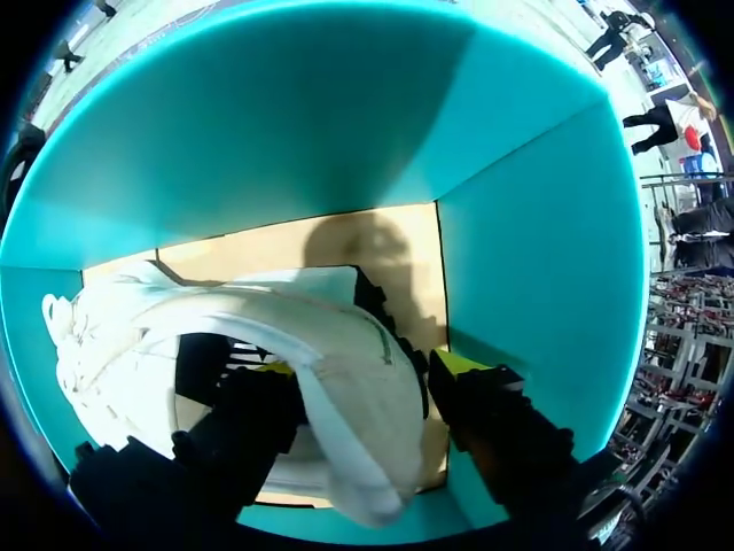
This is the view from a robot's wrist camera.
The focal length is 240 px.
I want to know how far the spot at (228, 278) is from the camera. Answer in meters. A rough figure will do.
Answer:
The camera is 0.14 m from the spot at (228, 278).
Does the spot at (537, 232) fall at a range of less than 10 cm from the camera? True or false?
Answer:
True.
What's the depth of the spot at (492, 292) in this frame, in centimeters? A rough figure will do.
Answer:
Around 11 cm.
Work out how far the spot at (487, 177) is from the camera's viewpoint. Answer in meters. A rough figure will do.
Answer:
That's 0.10 m.
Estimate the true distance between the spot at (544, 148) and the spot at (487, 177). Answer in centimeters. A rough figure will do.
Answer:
Roughly 4 cm.
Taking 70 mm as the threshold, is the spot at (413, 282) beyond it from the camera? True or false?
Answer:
True.
